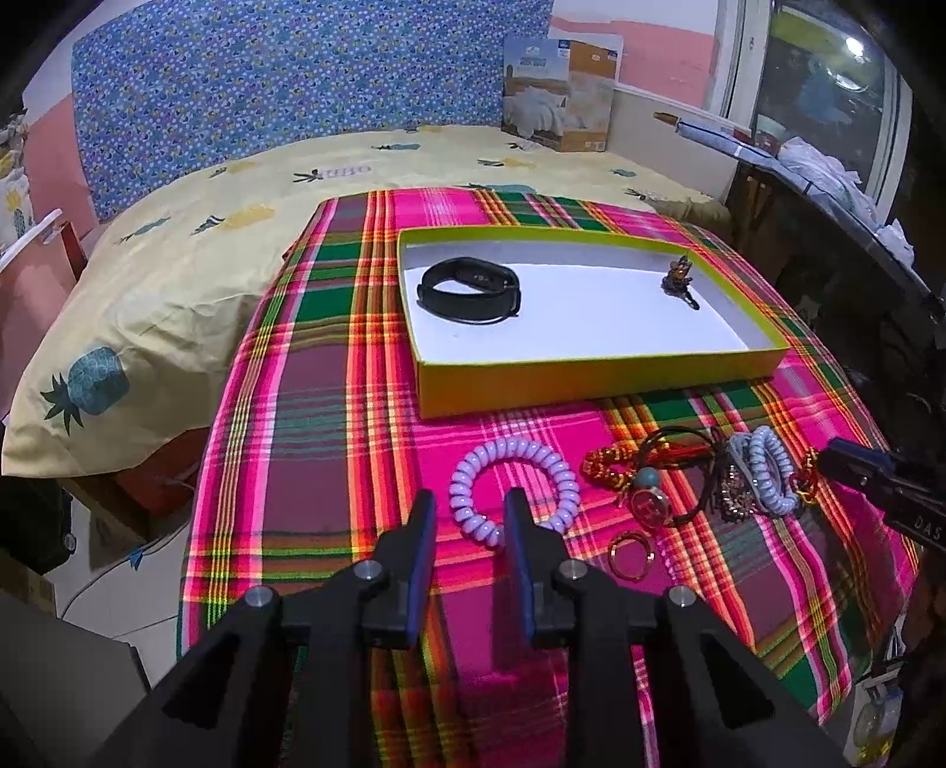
Prompt: How wide do my fingers need to spread to hold the black wristband seen at (497, 299)?
A: 147 mm B: 96 mm C: 63 mm D: 41 mm
Response: C

Prompt: Using depth, how far is the black wristband seen at (497, 299) from the small dark charm seen at (678, 281)?
A: 392 mm B: 862 mm C: 1893 mm D: 178 mm
Response: D

Prompt: Which is more close to camera, the black wristband seen at (497, 299) or the small dark charm seen at (678, 281)?
A: the small dark charm B: the black wristband
Response: B

